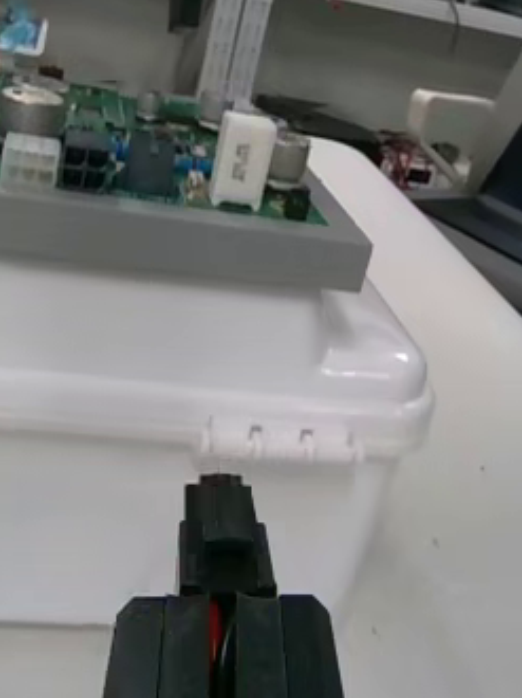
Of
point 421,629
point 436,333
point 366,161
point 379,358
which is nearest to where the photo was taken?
point 379,358

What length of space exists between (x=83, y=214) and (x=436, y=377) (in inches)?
13.24

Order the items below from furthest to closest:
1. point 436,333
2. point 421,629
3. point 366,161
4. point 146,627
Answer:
1. point 366,161
2. point 436,333
3. point 421,629
4. point 146,627

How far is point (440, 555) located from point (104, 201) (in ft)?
0.73

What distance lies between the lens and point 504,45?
295.4 cm

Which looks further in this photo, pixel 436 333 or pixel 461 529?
pixel 436 333

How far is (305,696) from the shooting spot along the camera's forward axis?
9.9cm

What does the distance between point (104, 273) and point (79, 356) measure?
0.94 inches

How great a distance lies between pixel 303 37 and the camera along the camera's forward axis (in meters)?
2.81

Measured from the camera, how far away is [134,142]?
22.1cm

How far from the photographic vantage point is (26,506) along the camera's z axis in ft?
0.84

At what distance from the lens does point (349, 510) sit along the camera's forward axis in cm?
27.7

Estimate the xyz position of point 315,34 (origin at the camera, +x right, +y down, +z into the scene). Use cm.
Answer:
(19.3, -110.5, 281.4)

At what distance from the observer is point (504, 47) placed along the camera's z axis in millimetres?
2958

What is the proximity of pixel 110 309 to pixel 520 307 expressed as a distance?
1.38m

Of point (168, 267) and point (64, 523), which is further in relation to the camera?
point (64, 523)

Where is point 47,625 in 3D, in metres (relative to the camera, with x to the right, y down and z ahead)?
(-0.069, 0.089, 0.280)

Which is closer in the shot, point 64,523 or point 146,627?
point 146,627

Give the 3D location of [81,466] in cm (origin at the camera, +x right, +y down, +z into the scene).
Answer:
(-5.4, 3.4, 25.2)

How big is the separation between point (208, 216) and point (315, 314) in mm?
45

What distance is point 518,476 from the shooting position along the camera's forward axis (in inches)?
16.90

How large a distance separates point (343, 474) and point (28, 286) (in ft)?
0.37

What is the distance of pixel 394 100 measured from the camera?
299.1 centimetres
